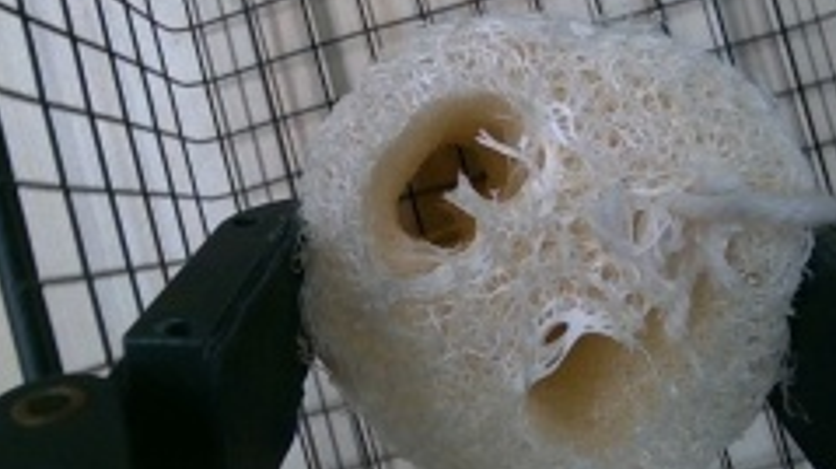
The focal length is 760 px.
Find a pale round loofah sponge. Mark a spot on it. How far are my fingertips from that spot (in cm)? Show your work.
Where the fingertips would meet: at (517, 240), depth ≈ 11.2 cm
Pale round loofah sponge: at (564, 201), depth ≈ 7.5 cm
Forward = object depth - fingertip depth = 7.5 - 11.2 = -3.7 cm
Right of the fingertips ≈ 0.2 cm
Down from the fingertips ≈ -0.6 cm
Distance = √(forward² + right² + down²) = √((-3.7)² + 0.2² + (-0.6)²) = 3.8 cm
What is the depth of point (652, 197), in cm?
7.5
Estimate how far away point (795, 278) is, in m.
0.083
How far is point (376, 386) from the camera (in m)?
0.083
